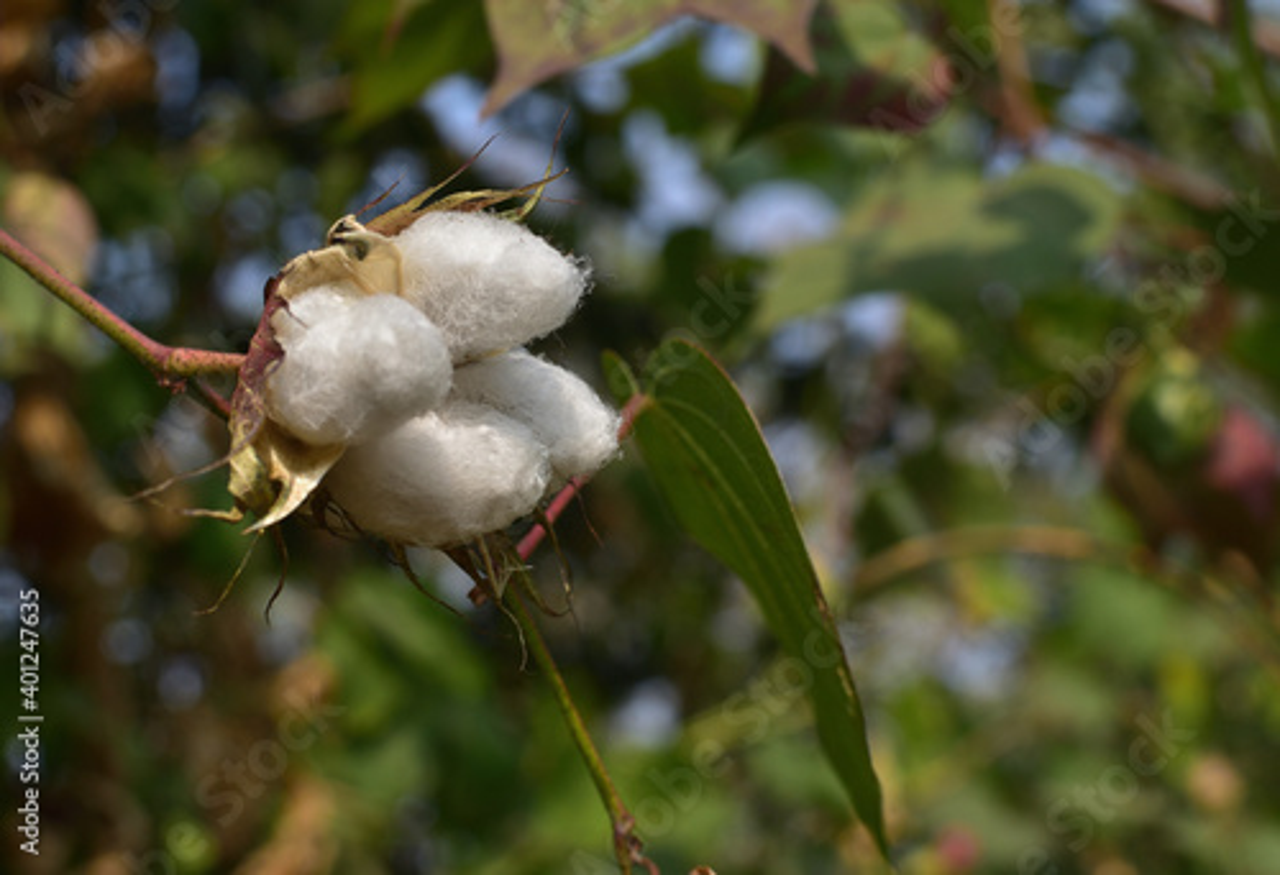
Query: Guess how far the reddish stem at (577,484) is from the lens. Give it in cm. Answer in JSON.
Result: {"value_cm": 32.3}
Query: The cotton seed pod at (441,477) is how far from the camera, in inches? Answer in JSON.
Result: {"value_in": 11.5}
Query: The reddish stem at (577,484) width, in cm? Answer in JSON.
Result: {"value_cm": 0.2}
